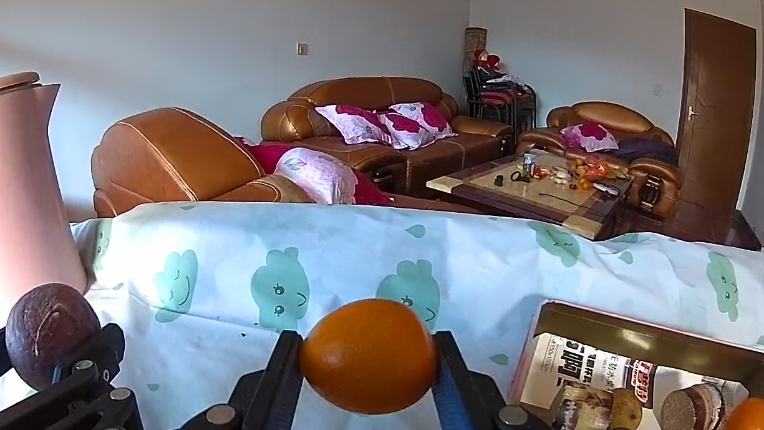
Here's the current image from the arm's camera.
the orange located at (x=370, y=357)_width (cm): 4
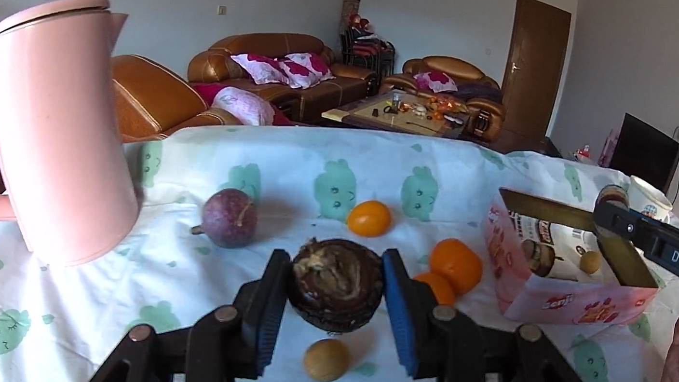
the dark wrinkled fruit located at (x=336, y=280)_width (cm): 3
